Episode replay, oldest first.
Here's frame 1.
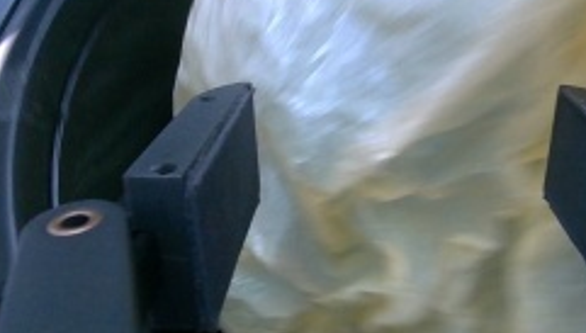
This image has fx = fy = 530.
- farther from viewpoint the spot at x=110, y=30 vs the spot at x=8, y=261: The spot at x=110, y=30.
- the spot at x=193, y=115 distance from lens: 10.2 centimetres.
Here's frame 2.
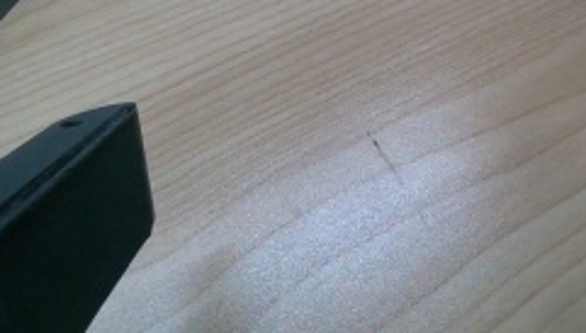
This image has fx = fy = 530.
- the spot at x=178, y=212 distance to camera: 13.8 centimetres.
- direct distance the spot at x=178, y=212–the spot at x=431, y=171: 6.5 centimetres.
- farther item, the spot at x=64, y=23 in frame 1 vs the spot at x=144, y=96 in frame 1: The spot at x=144, y=96 in frame 1.
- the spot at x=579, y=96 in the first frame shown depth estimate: 9.7 centimetres.
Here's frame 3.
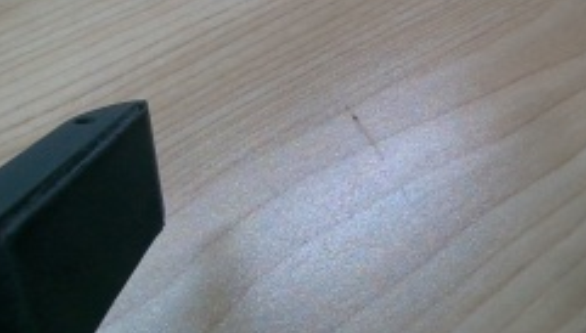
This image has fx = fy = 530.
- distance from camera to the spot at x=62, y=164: 7.5 centimetres.
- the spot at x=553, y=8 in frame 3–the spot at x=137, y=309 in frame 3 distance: 13.6 centimetres.
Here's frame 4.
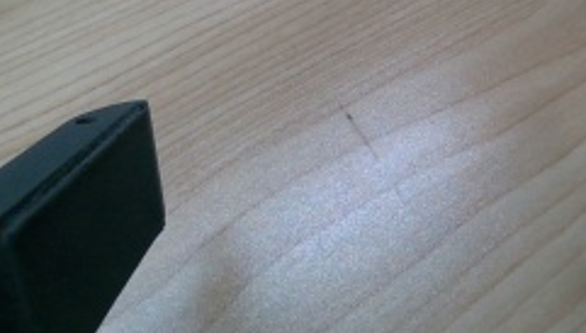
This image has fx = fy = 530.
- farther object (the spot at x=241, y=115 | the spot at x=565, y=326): The spot at x=241, y=115.
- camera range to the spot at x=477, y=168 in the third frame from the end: 13.6 centimetres.
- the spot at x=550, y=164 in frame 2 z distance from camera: 13.5 centimetres.
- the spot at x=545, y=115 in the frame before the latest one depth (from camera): 13.1 centimetres.
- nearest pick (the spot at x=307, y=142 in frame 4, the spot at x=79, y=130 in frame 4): The spot at x=79, y=130 in frame 4.
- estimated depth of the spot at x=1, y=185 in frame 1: 12.3 centimetres.
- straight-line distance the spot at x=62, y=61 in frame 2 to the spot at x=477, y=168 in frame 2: 12.0 centimetres.
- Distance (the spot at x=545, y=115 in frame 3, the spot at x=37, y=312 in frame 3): 11.9 centimetres.
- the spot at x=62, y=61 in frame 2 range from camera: 15.9 centimetres.
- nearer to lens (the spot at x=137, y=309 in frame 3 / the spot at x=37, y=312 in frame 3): The spot at x=37, y=312 in frame 3.
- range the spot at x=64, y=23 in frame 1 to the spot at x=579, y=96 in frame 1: 13.0 centimetres.
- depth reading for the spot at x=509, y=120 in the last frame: 13.2 centimetres.
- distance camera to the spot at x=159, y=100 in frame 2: 15.2 centimetres.
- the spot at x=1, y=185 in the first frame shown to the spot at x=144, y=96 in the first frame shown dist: 6.1 centimetres.
